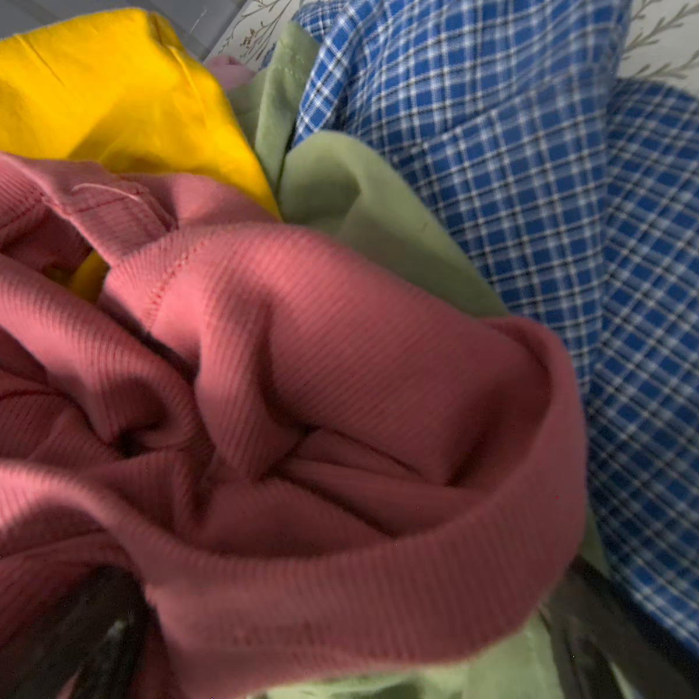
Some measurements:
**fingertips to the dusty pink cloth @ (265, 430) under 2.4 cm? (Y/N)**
N.

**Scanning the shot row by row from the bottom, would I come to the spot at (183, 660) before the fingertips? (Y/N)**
Y.

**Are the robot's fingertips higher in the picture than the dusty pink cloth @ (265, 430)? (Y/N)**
N.

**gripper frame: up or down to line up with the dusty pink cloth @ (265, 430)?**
Up.

